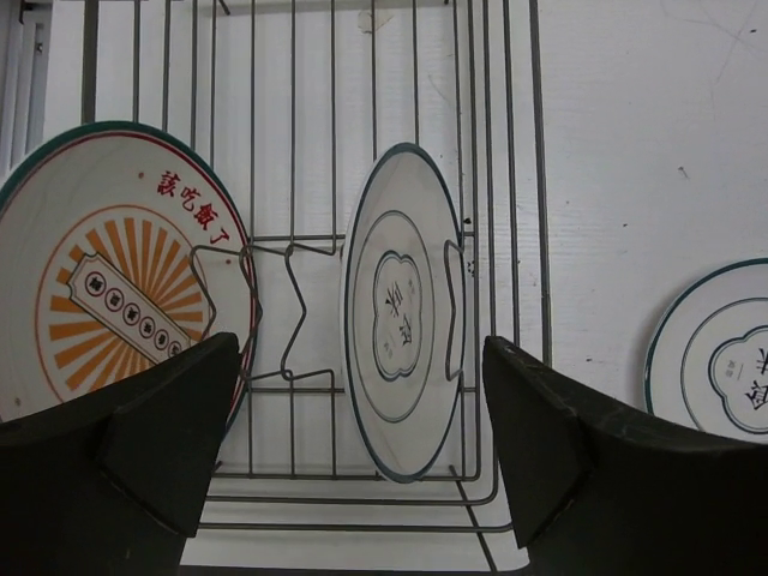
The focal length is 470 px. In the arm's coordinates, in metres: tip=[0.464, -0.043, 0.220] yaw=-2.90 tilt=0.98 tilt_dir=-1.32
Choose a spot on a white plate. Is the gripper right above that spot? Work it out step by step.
White plate: at (390, 354)
Where the gripper would land: (367, 342)
Gap right in the picture ≈ 0.011 m
Gap up in the picture ≈ -0.007 m
Picture right, in the arm's axes = (cos(yaw), sin(yaw)) = (cos(-2.90), sin(-2.90)) = (-0.971, -0.239)
Picture up, in the arm's axes = (-sin(yaw), cos(yaw)) = (0.239, -0.971)
Move = gap right * picture right + gap up * picture up = 0.011 * (-0.971, -0.239) + (-0.007) * (0.239, -0.971) = (-0.012, 0.004) m
Goal = tip + move = (0.464, -0.043) + (-0.012, 0.004) = (0.452, -0.039) m
Length of the move = sqrt((-0.012)^2 + 0.004^2) = 0.013 m
Lined up (within 0.02 m)? 0.013 < 0.02, so yes
